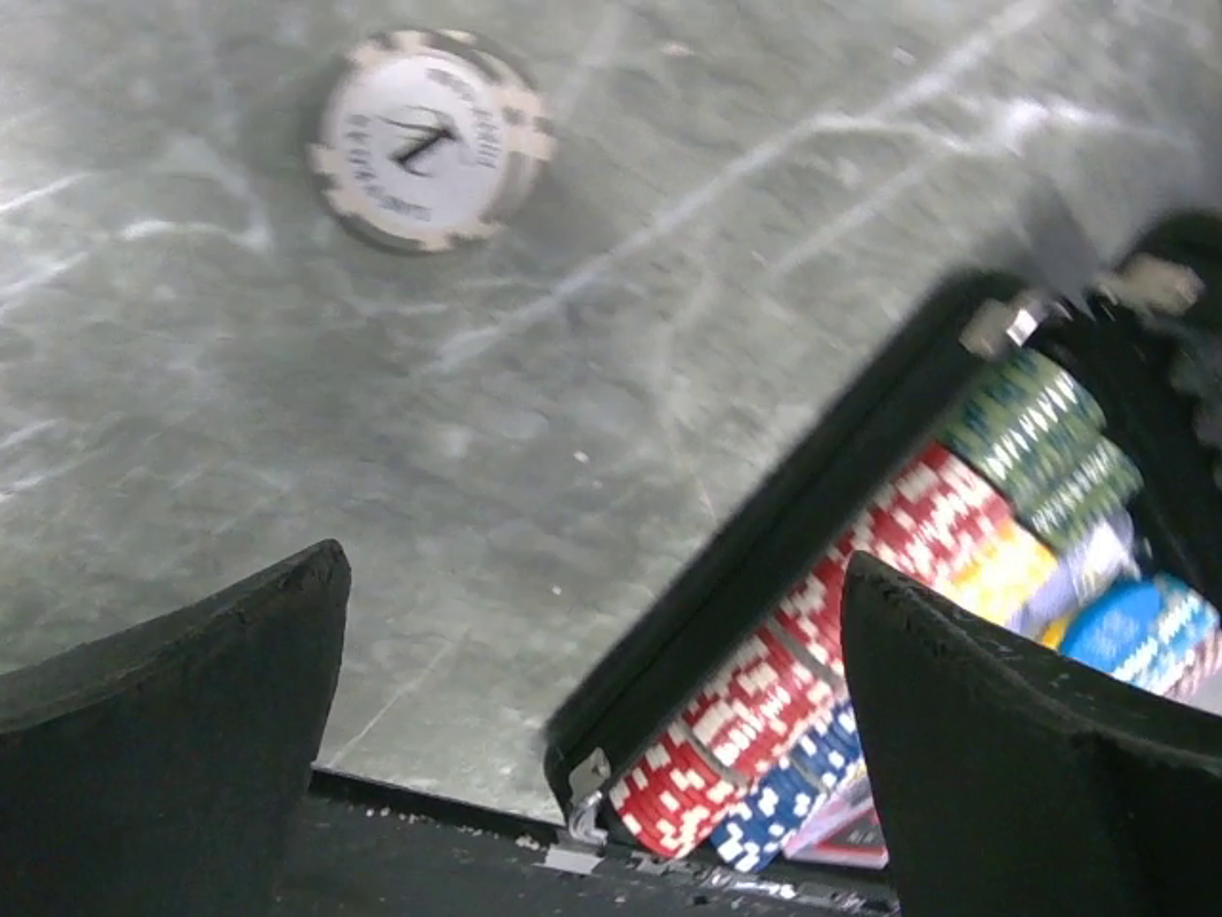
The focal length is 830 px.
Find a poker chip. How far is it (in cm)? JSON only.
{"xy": [430, 148], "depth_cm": 15.9}
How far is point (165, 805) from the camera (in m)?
0.087
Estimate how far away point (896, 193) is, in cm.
21.7
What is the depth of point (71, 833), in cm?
7.2
